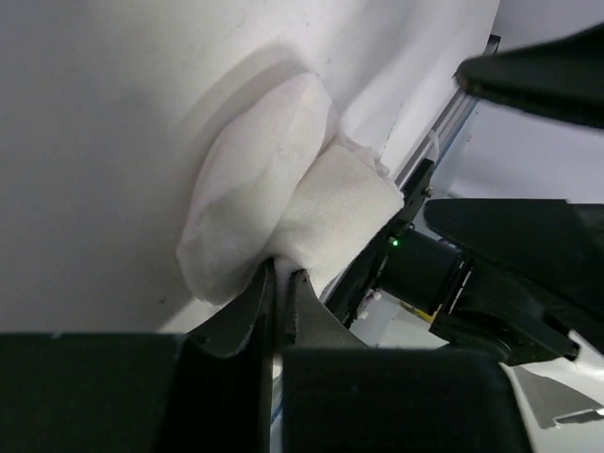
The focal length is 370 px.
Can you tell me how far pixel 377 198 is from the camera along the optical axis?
141 millimetres

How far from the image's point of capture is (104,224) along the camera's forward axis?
0.296 feet

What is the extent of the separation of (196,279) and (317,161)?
59 mm

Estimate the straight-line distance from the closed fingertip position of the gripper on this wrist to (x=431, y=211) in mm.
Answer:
65

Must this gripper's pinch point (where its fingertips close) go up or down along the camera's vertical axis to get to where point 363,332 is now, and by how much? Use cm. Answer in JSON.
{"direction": "down", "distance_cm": 13.2}

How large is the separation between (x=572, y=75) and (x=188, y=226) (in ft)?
0.370

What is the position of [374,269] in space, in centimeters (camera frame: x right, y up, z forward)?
(6.5, -3.6, 32.6)

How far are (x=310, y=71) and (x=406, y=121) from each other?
0.485 feet

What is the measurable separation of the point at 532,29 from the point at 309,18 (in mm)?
391

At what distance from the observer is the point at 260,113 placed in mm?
113

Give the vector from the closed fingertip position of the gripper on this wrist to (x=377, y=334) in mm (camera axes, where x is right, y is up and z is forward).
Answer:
(151, -180, 542)

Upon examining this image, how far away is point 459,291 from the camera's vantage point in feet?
0.952

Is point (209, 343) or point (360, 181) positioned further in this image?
point (360, 181)

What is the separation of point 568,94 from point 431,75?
197 millimetres

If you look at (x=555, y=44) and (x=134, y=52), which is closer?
(x=134, y=52)

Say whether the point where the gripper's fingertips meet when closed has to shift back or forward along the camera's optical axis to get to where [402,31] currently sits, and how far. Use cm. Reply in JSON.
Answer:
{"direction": "forward", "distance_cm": 4.0}

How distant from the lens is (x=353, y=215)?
0.141m

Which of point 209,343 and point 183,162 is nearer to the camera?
point 209,343

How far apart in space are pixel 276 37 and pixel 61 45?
0.210 feet

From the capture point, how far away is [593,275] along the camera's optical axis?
0.126 metres

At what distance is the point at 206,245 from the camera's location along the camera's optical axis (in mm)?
115

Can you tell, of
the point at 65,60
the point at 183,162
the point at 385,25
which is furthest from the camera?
the point at 385,25

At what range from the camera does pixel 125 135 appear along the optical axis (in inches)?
3.33

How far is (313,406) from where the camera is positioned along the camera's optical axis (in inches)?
1.20

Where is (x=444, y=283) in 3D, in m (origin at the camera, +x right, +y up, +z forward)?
(0.118, -0.045, 0.301)

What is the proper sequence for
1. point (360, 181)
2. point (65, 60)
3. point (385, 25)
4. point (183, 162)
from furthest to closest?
point (385, 25) > point (360, 181) > point (183, 162) > point (65, 60)

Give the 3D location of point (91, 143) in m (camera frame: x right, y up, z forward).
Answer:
(-0.045, 0.018, 0.079)
